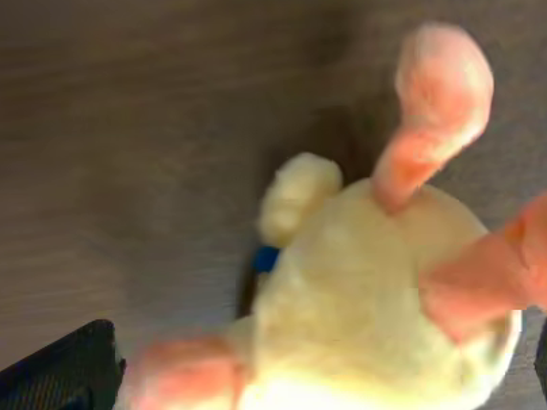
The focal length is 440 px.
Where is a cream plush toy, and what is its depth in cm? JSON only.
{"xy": [373, 347], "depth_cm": 10.3}
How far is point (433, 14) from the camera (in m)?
0.144
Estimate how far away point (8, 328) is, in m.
0.189
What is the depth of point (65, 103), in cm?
16.7
